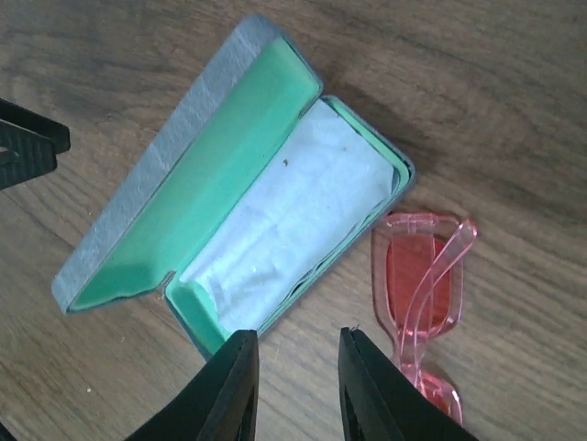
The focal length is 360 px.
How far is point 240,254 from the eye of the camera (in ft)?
0.714

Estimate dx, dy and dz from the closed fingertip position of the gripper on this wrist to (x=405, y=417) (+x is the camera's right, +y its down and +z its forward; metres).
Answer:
(0.016, -0.004, -0.041)

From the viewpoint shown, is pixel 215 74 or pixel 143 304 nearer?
pixel 215 74

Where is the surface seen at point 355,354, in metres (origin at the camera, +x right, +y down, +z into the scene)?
(0.014, 0.029, 0.079)

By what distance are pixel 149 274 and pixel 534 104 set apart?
222 mm

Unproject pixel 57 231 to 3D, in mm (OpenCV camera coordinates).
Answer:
(-191, 9, 288)

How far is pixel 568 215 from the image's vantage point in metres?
0.163

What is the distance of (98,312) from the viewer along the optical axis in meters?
0.272

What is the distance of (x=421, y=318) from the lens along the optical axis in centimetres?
18.7

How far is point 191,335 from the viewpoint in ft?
0.717

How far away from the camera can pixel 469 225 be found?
0.178 metres

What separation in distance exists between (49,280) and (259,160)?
219 millimetres

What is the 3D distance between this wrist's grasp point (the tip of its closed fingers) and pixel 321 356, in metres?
0.122

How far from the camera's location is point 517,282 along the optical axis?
17.1 centimetres

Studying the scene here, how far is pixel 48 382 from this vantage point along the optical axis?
11.57 inches

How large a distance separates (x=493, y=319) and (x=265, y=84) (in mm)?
155

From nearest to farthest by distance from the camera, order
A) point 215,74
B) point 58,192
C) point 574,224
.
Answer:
point 215,74
point 574,224
point 58,192

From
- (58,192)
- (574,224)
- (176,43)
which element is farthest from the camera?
(58,192)

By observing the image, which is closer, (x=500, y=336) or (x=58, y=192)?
(x=500, y=336)

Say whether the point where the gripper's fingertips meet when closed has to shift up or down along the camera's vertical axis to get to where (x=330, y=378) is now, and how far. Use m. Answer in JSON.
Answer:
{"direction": "down", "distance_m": 0.057}

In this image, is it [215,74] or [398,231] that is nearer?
[215,74]

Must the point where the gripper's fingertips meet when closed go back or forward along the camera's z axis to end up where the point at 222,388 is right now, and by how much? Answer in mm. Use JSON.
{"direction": "back", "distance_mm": 31}

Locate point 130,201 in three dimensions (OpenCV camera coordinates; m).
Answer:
(-0.069, -0.008, 0.152)

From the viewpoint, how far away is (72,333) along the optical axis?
0.927 feet

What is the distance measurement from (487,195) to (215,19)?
0.646 ft

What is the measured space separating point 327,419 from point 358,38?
21.7 centimetres

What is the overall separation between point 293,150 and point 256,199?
3.6 cm
